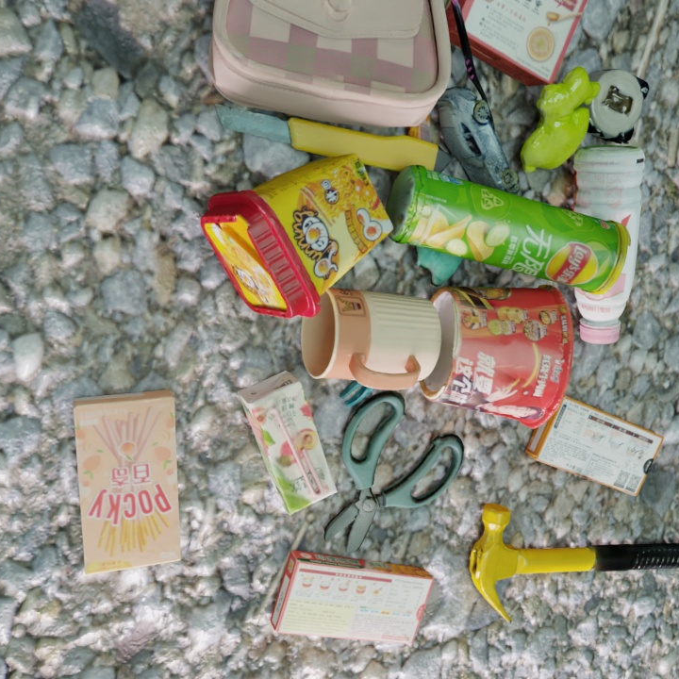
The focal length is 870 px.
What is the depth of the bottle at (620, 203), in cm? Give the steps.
Edges: (609, 145), (609, 344)
True span ≈ 20.1 cm
Span in the image = 344 − 145 = 199 px
Depth = focal length × true span ÷ span in the image = 870 × 20.1 ÷ 199 = 87.9 cm
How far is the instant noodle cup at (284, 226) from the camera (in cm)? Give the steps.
Edges: (226, 273), (380, 198)
True span ≈ 14.5 cm
Span in the image = √((380 − 226)² + (273 − 198)²) = 171 px
Depth = focal length × true span ÷ span in the image = 870 × 14.5 ÷ 171 = 73.8 cm
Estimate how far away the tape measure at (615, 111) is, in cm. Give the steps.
Edges: (618, 69), (618, 143)
True span ≈ 7.4 cm
Span in the image = 143 − 69 = 74 px
Depth = focal length × true span ÷ span in the image = 870 × 7.4 ÷ 74 = 87.0 cm
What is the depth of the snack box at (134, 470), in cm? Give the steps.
Edges: (122, 395), (133, 568)
True span ≈ 15.2 cm
Span in the image = √((133 − 122)² + (568 − 395)²) = 173 px
Depth = focal length × true span ÷ span in the image = 870 × 15.2 ÷ 173 = 76.4 cm
